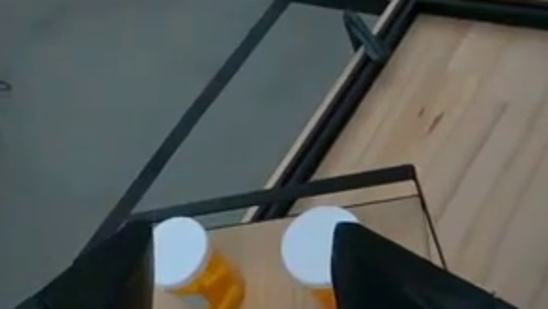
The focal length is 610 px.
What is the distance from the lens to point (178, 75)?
2.176m

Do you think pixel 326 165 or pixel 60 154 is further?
pixel 60 154

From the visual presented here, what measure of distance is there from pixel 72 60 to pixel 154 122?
2.230ft

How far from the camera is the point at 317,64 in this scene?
195.5 centimetres

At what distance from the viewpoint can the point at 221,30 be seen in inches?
88.36

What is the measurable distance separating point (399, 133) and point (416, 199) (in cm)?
22.9

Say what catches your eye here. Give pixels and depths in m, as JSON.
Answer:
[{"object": "orange bottles", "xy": [199, 268], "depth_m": 0.343}]

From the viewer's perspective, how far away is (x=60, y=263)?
183.0 cm

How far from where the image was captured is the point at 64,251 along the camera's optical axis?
6.072ft

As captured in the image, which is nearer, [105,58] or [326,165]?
[326,165]

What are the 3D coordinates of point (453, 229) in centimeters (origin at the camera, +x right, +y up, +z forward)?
(15.0, -6.3, 53.6)

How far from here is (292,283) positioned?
389 mm

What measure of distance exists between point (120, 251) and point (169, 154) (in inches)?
74.26

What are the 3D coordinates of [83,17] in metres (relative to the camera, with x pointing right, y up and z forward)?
(-0.874, 0.626, 2.678)

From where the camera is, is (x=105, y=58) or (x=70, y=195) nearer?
(x=70, y=195)

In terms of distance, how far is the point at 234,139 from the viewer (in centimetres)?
188.4

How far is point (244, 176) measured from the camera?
1.781 meters

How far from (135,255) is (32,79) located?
2.671 meters
